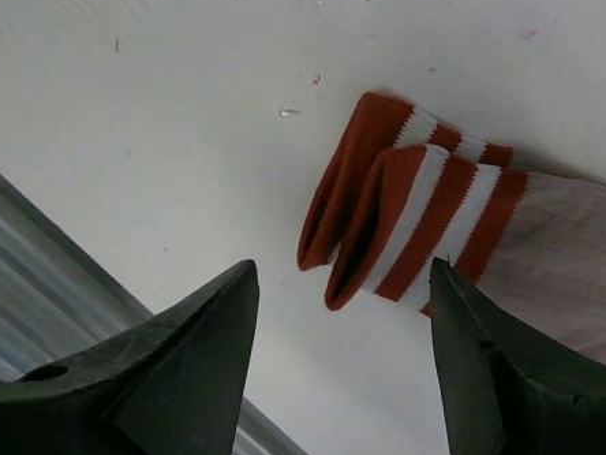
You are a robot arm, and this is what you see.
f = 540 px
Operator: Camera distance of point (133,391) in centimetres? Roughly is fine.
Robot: 7 centimetres
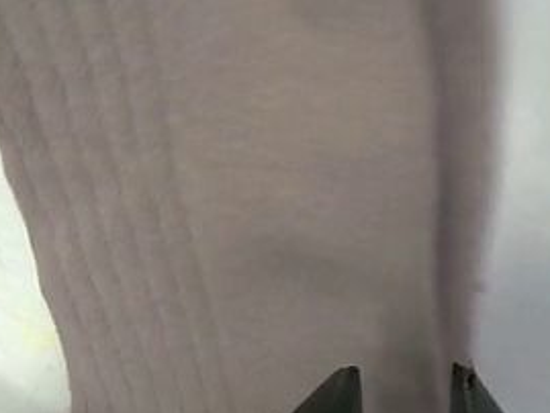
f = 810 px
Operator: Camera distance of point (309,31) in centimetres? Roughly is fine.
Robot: 14 centimetres
